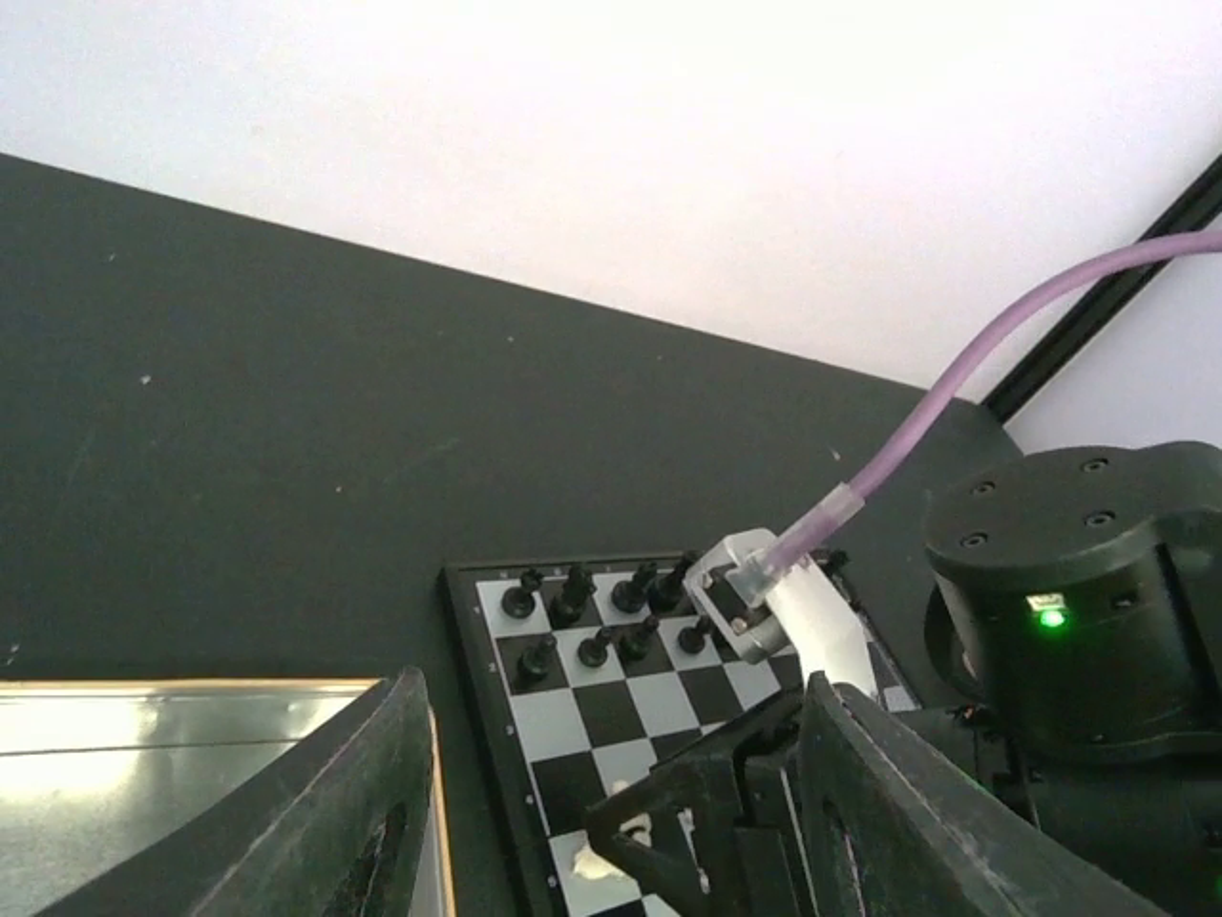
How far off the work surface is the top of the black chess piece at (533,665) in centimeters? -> Its top is 3.4 cm up.
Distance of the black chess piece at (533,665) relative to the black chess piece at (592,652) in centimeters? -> About 3.3 cm apart.
